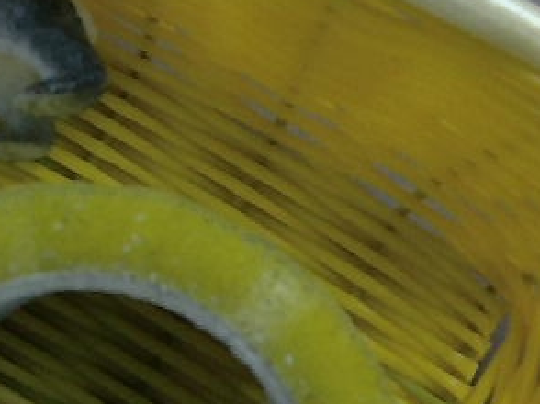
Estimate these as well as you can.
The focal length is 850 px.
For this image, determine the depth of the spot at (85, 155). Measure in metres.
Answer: 0.191 metres
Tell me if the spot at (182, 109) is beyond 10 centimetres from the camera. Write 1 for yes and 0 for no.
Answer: 1
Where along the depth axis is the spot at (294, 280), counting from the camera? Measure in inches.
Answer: 5.5 inches
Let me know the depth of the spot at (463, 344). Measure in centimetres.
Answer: 19.8 centimetres
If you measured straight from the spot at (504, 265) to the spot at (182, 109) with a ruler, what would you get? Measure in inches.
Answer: 3.1 inches
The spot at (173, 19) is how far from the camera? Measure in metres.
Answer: 0.175 metres
